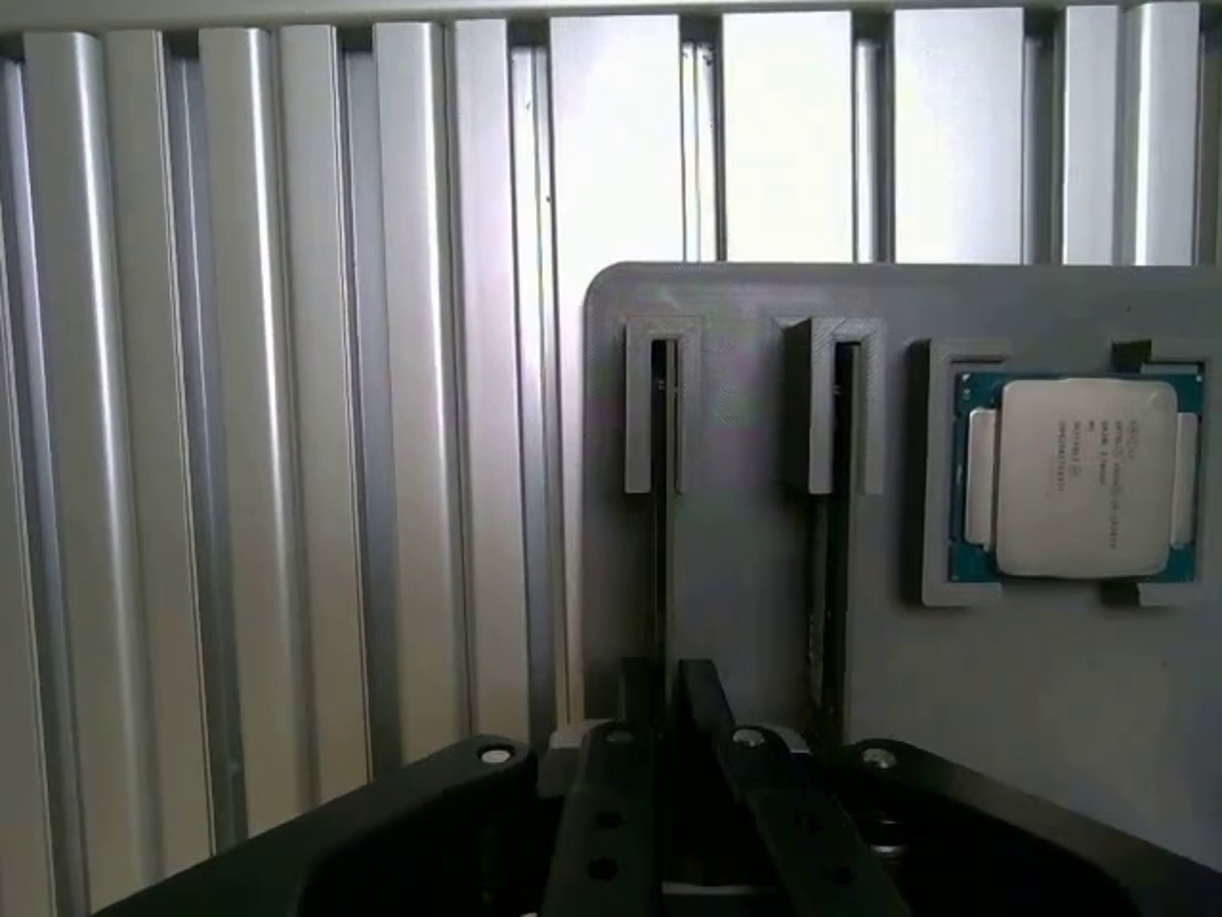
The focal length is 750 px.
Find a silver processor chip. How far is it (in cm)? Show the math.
Pixel: (1089, 444)
Endpoints: (1081, 578), (1090, 378)
Size in pixels = sqrt((1090 - 1081)^2 + (578 - 378)^2) = 200 px
Physical size: about 4.2 cm
Distance = focal length * physical size / size in pixels = 750 * 4.2 / 200 = 15.8 cm
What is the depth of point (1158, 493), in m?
0.156
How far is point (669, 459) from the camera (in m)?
0.148
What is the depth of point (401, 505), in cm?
18.1
